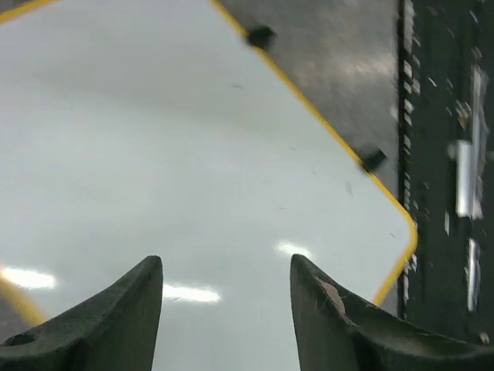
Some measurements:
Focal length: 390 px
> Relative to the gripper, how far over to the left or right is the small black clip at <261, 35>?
Estimate: 3.3 centimetres right.
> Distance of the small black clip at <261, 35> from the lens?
About 35.2 centimetres from the camera.
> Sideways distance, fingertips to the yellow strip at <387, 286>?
Approximately 13.5 centimetres right.
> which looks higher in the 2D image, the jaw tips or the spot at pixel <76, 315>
In the 2D image, the jaw tips appear higher than the spot at pixel <76, 315>.
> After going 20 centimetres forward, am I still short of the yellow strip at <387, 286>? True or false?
false
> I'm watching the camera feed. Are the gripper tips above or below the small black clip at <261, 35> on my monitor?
In the image, the gripper tips are below the small black clip at <261, 35>.
